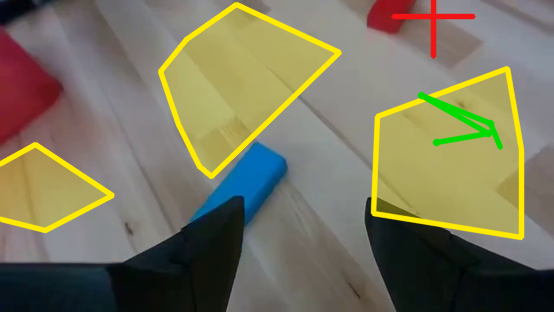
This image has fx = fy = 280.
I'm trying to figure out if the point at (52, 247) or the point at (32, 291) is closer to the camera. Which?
I'd say the point at (32, 291).
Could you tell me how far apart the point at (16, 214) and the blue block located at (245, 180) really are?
Roughly 17.4 centimeters.
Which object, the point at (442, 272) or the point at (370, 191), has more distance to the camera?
The point at (370, 191) lies farther out.
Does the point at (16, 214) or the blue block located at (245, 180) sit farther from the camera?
Farther: the point at (16, 214)
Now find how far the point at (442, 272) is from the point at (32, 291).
Just about 7.4 centimeters.
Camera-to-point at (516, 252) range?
Approximately 14.2 centimeters.
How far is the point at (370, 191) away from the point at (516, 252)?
About 7.7 centimeters.
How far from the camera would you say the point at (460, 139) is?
Somewhere near 17.4 centimeters.
